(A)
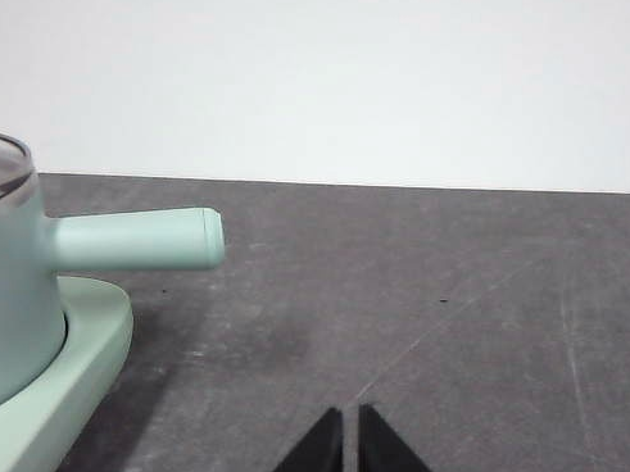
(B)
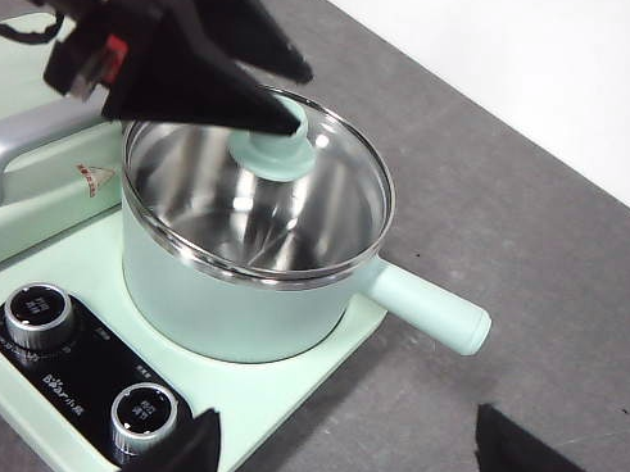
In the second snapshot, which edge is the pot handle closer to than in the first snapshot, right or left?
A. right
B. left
A
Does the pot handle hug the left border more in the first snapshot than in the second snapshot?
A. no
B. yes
B
